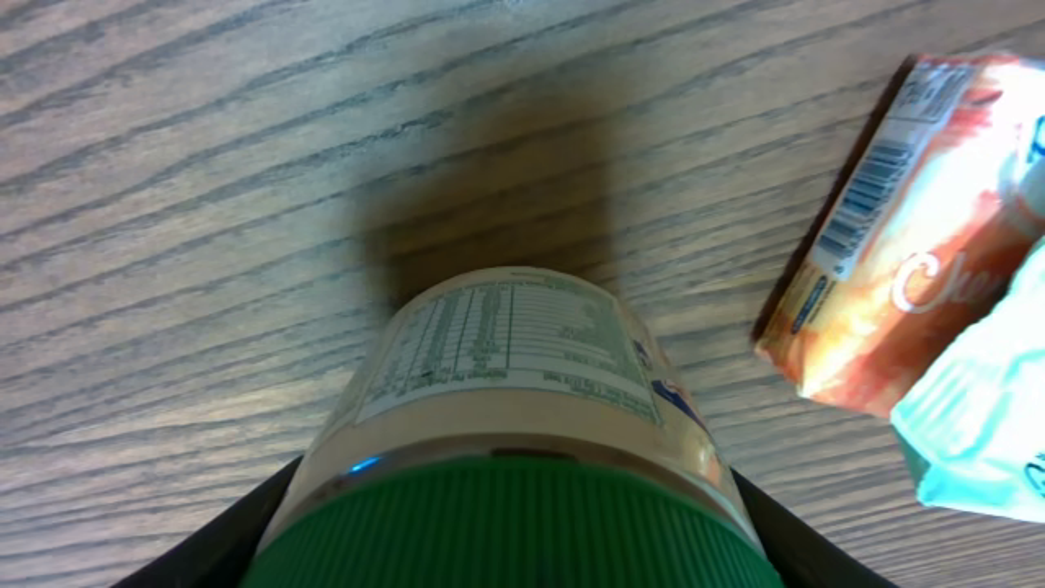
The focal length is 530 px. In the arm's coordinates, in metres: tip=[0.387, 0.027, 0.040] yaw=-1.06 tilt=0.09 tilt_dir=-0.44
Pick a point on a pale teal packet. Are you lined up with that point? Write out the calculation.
Pale teal packet: pixel (980, 433)
Spot straight below the gripper: (505, 360)
Gap right in the picture ≈ 0.090 m
Gap up in the picture ≈ 0.006 m (measured parallel to the ground, though from here the point appears below the landing spot)
Picture right, in the arm's axes = (cos(yaw), sin(yaw)) = (cos(-1.06), sin(-1.06)) = (0.489, -0.872)
Picture up, in the arm's axes = (-sin(yaw), cos(yaw)) = (0.872, 0.489)
Move = gap right × picture right + gap up × picture up = 0.090 × (0.489, -0.872) + 0.006 × (0.872, 0.489) = (0.049, -0.076) m
Target = tip + move = (0.387, 0.027) + (0.049, -0.076) = (0.436, -0.049) m
Distance to move = √(0.049² + (-0.076)²) = 0.090 m
Lined up (within 0.02 m)? 0.090 ≥ 0.02, so no
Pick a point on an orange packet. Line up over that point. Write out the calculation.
Orange packet: pixel (892, 245)
Spot straight below the gripper: (505, 360)
Gap right in the picture ≈ 0.079 m
Gap up in the picture ≈ 0.037 m
Picture right, in the arm's axes = (cos(yaw), sin(yaw)) = (cos(-1.06), sin(-1.06)) = (0.489, -0.872)
Picture up, in the arm's axes = (-sin(yaw), cos(yaw)) = (0.872, 0.489)
Move = gap right × picture right + gap up × picture up = 0.079 × (0.489, -0.872) + 0.037 × (0.872, 0.489) = (0.071, -0.051) m
Target = tip + move = (0.387, 0.027) + (0.071, -0.051) = (0.458, -0.024) m
Distance to move = √(0.071² + (-0.051)²) = 0.087 m
Lined up before moving (within 0.02 m)? 0.087 ≥ 0.02, so no
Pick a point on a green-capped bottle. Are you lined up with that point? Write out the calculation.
Green-capped bottle: pixel (513, 368)
Spot straight below the gripper: (505, 360)
Gap right in the picture ≈ -0.001 m
Gap up in the picture ≈ 0.031 m
Picture right, in the arm's axes = (cos(yaw), sin(yaw)) = (cos(-1.06), sin(-1.06)) = (0.489, -0.872)
Picture up, in the arm's axes = (-sin(yaw), cos(yaw)) = (0.872, 0.489)
Move = gap right × picture right + gap up × picture up = -0.001 × (0.489, -0.872) + 0.031 × (0.872, 0.489) = (0.027, 0.016) m
Target = tip + move = (0.387, 0.027) + (0.027, 0.016) = (0.414, 0.043) m
Distance to move = √(0.027² + 0.016²) = 0.031 m
Lined up (within 0.02 m)? 0.031 ≥ 0.02, so no
